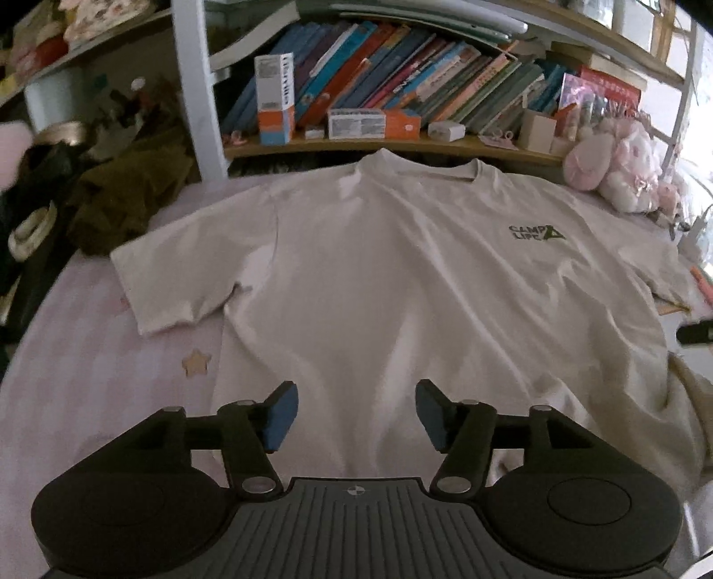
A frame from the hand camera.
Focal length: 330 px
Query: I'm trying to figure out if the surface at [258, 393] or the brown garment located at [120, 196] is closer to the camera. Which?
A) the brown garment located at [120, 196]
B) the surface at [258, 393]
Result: B
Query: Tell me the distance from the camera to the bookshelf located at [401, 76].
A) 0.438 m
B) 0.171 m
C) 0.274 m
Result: A
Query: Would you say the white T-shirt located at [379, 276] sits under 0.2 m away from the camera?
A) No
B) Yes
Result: A
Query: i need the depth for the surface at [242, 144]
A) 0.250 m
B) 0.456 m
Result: B
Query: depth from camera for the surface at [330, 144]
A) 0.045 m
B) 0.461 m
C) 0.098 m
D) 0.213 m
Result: B
